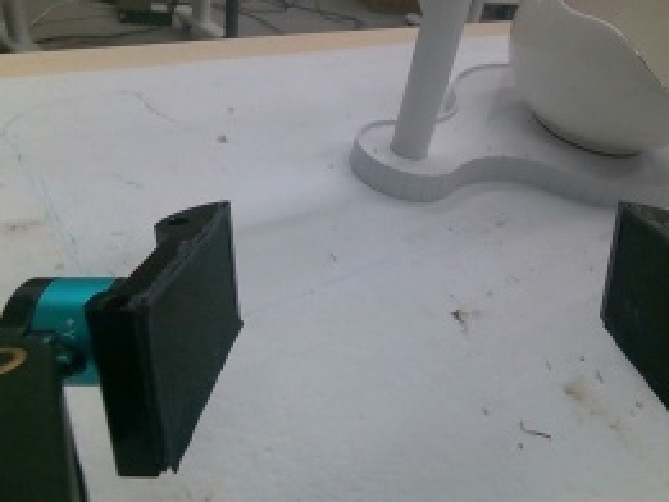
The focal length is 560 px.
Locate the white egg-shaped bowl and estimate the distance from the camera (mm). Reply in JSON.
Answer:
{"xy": [621, 52], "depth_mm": 270}

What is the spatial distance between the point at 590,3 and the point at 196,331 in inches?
14.40

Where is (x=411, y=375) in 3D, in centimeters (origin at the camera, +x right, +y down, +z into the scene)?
(2.8, 4.4, 19.8)

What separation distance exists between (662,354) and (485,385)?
0.117 meters

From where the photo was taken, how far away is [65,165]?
258 mm

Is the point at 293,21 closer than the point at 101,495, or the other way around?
the point at 101,495

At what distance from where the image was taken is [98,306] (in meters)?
0.071

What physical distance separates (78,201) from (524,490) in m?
0.204

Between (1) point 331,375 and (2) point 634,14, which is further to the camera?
(2) point 634,14

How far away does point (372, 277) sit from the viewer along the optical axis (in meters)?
0.233

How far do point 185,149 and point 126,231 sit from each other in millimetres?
68

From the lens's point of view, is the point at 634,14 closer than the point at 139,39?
Yes

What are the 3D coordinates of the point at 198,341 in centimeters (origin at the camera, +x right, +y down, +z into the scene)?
(-2.0, 1.4, 8.6)

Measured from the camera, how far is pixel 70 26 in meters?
1.847

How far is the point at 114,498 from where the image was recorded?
0.152 meters

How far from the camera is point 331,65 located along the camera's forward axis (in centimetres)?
39.7

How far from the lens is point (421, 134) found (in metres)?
0.281

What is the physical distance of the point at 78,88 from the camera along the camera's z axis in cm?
31.1
